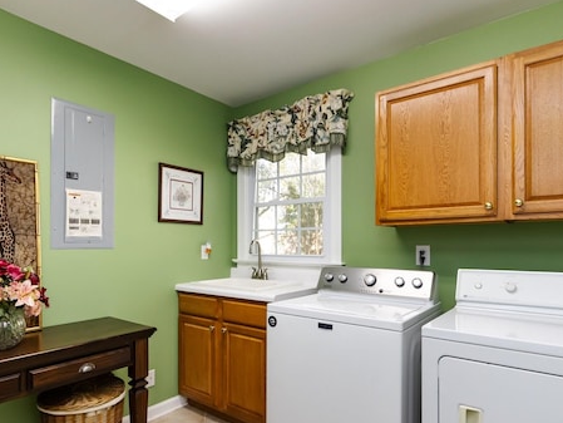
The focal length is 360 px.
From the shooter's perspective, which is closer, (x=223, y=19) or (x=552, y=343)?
(x=552, y=343)

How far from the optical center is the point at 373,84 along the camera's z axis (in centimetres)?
251

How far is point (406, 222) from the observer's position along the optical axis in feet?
6.56

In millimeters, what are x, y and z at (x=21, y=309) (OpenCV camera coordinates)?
(-1243, 469, 1606)

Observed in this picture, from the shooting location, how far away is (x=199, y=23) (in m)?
2.05

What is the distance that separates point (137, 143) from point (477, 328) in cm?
225

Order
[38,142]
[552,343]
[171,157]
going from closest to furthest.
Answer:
1. [552,343]
2. [38,142]
3. [171,157]

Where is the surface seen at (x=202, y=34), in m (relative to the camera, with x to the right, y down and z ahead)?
(-0.47, -1.01, 2.16)

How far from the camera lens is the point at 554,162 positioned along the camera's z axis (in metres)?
1.63

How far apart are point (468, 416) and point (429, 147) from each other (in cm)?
124

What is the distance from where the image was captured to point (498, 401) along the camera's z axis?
4.14 feet

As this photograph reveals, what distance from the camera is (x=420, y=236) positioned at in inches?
88.0

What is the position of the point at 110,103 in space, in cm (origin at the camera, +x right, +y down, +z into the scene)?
(-111, -69, 235)

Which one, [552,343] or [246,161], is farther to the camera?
[246,161]

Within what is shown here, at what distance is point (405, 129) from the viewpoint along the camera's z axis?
2.01 metres

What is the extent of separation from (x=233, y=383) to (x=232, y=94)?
2215mm

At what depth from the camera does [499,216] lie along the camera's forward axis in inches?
68.2

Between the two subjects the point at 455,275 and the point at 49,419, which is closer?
the point at 49,419

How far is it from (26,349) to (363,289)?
1.73m

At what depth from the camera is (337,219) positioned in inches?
102

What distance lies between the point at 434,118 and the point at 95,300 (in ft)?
7.20

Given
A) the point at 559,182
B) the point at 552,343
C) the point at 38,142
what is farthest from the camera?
the point at 38,142

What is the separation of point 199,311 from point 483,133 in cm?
199
